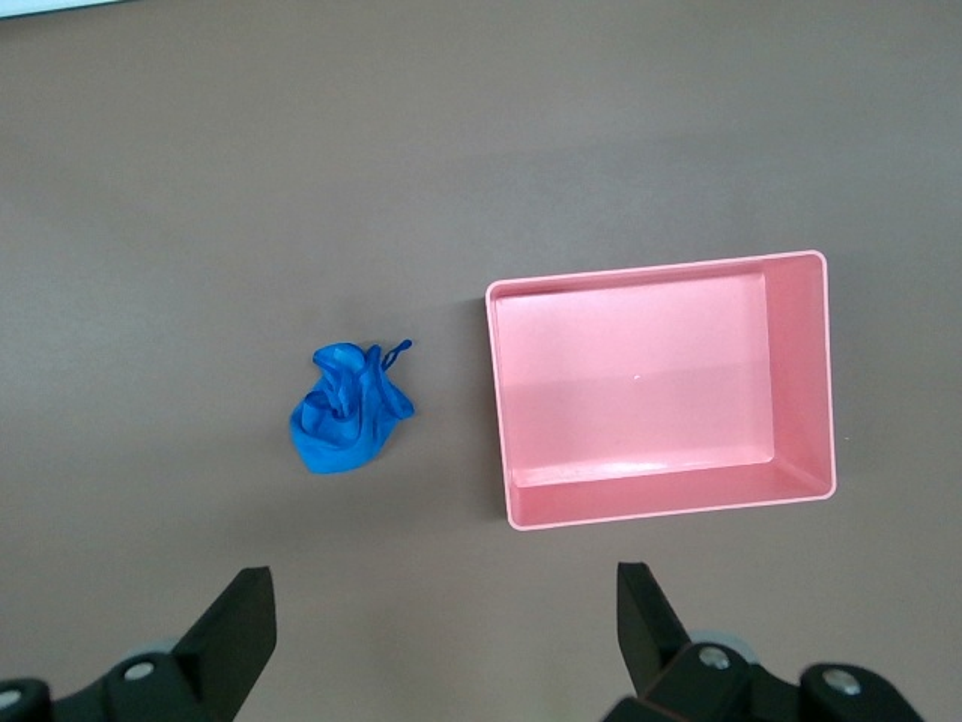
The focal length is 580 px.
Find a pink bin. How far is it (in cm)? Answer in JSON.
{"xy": [666, 390], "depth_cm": 64.1}
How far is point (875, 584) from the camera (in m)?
0.665
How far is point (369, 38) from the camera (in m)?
0.607
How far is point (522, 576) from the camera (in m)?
0.665
